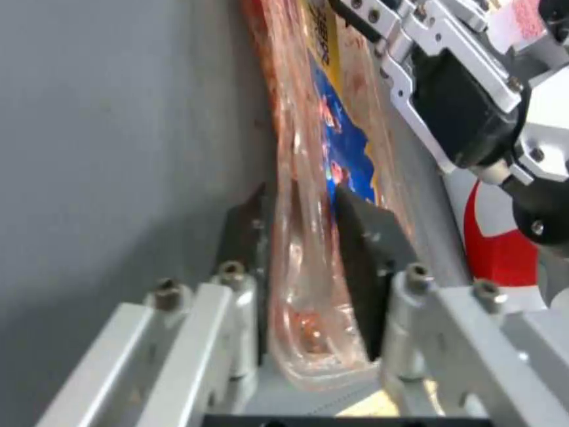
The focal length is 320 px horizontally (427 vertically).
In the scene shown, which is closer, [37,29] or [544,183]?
[37,29]

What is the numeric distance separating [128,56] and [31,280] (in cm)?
6.2

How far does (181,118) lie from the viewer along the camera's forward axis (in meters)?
0.12

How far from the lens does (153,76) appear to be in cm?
11.2

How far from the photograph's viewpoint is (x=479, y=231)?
1.265 ft

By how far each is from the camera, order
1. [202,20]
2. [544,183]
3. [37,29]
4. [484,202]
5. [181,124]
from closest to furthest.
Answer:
[37,29]
[181,124]
[202,20]
[544,183]
[484,202]

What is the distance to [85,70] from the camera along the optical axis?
0.308 ft

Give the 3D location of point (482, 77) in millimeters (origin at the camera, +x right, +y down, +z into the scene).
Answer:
(95, -49, 152)

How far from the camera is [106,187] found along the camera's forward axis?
0.295 ft

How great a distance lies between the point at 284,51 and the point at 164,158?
6.4 centimetres

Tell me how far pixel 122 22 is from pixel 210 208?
0.188 feet

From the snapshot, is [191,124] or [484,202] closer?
[191,124]

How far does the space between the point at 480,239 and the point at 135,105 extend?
0.40m

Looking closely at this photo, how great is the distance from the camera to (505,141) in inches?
6.41

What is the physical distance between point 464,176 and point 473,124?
0.27 m

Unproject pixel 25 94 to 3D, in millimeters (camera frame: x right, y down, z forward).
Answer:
(-67, -23, 80)

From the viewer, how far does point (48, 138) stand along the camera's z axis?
0.267ft

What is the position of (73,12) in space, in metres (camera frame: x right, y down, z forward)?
(-0.065, -0.047, 0.096)

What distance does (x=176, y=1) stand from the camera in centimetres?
13.2

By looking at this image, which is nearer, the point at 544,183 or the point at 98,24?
the point at 98,24

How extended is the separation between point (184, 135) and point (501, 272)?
1.264 ft

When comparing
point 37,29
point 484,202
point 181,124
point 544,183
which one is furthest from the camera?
point 484,202

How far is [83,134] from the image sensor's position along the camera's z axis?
0.09m
